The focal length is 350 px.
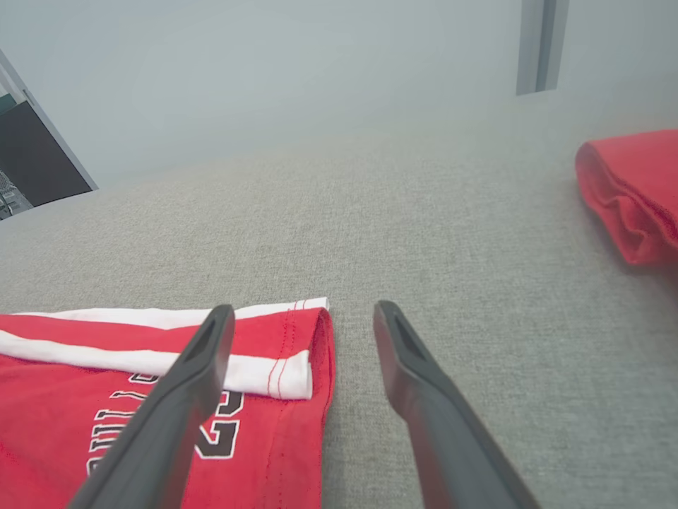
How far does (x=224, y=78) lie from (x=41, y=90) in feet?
1.444

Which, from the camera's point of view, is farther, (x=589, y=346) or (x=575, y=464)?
(x=589, y=346)

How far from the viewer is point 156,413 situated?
63 millimetres

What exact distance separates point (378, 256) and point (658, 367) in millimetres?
129

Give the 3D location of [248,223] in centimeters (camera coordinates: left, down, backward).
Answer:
(7.2, -2.4, -27.2)

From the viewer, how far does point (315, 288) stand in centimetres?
20.1

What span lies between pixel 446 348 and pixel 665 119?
25.9 centimetres

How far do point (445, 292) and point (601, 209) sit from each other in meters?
0.089

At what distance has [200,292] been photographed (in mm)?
220

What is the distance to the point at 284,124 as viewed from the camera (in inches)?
28.85

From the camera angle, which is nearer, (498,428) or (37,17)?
(498,428)

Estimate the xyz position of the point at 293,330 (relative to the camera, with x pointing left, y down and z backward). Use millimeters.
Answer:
(21, 35, -157)

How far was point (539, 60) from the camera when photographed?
632 mm

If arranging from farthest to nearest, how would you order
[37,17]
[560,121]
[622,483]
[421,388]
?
[37,17] → [560,121] → [622,483] → [421,388]

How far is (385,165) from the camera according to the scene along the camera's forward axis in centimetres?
29.9

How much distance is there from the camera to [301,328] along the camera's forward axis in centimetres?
15.7

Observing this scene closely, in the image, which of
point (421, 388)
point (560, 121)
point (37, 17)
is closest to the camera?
point (421, 388)

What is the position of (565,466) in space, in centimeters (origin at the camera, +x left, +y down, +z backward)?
(-7.8, 7.3, -12.1)

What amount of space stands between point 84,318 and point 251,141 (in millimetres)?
626

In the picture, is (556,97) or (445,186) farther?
(556,97)

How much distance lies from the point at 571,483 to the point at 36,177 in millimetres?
1935

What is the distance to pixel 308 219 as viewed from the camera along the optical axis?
0.842 ft

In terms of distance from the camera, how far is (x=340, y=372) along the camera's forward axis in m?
0.159
